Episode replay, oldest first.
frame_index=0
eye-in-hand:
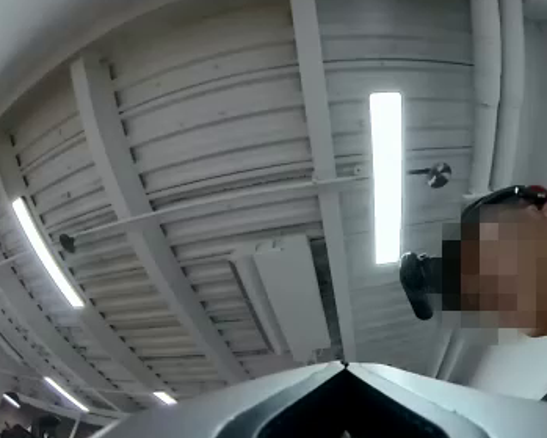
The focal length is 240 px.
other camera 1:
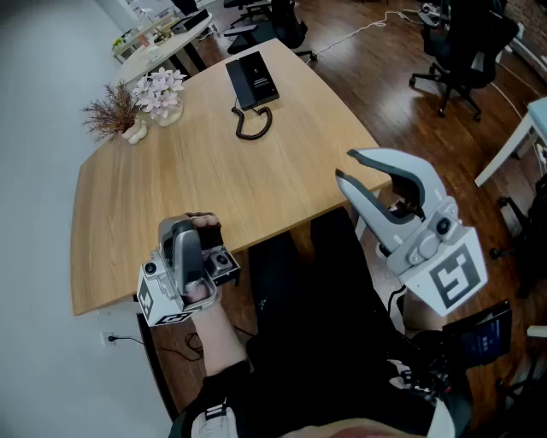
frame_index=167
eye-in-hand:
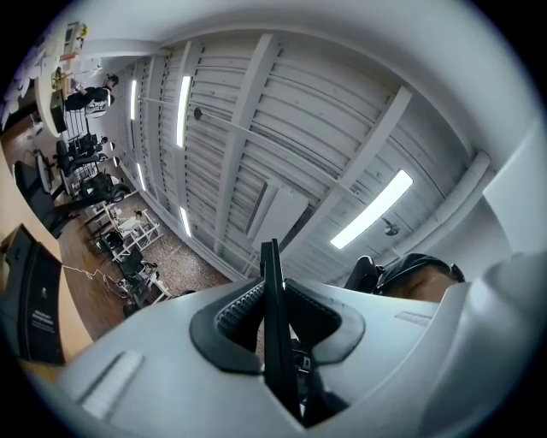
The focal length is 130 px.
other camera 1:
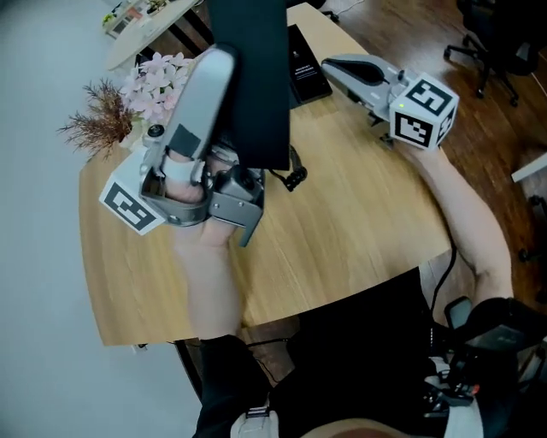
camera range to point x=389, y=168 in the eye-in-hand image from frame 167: 1.31 meters
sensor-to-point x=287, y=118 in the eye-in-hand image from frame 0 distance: 1.87 meters
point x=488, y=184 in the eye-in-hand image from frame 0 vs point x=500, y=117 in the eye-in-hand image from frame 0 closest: point x=500, y=117 in the eye-in-hand image from frame 0
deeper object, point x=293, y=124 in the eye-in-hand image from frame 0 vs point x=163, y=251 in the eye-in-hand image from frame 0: point x=163, y=251 in the eye-in-hand image from frame 0
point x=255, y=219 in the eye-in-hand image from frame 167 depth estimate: 2.37 meters
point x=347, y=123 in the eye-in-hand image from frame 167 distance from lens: 1.29 meters
